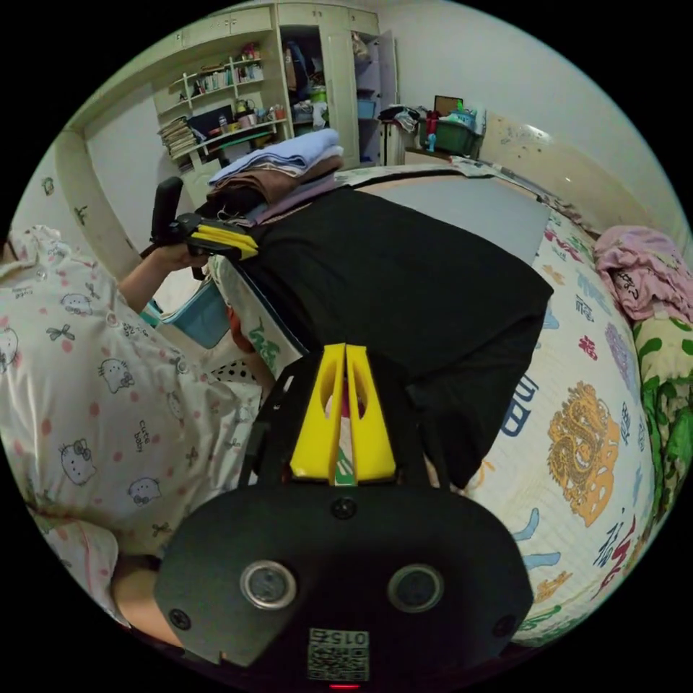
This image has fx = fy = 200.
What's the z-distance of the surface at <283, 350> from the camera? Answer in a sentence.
The surface at <283, 350> lies at roughly 44.4 centimeters from the camera.
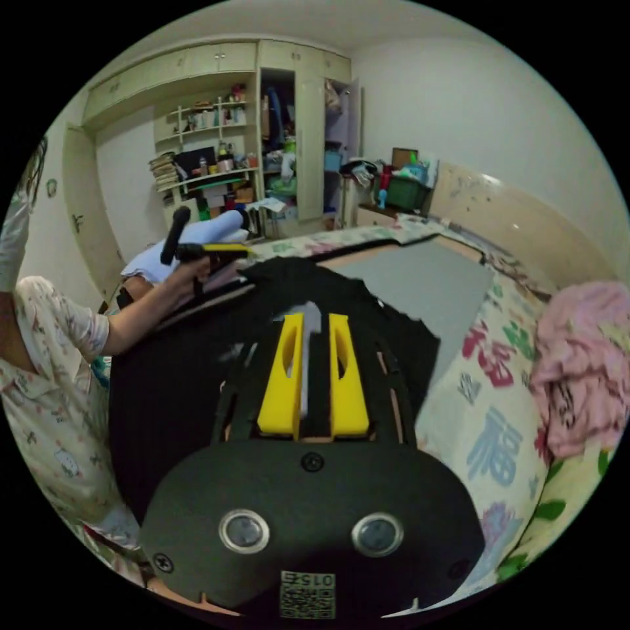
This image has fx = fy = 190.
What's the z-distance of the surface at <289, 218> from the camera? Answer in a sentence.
The surface at <289, 218> lies at roughly 347.2 centimeters from the camera.
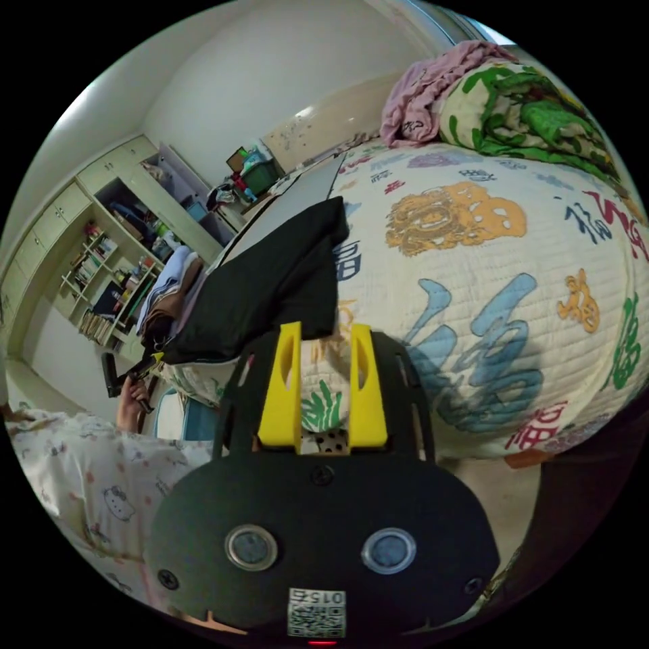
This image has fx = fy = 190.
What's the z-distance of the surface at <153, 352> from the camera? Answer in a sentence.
The surface at <153, 352> lies at roughly 79.9 centimeters from the camera.
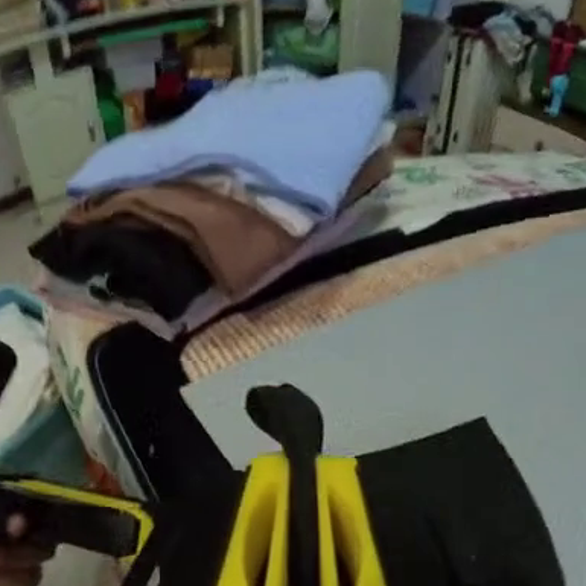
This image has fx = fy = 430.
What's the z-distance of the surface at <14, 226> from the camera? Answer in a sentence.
The surface at <14, 226> lies at roughly 342.8 centimeters from the camera.
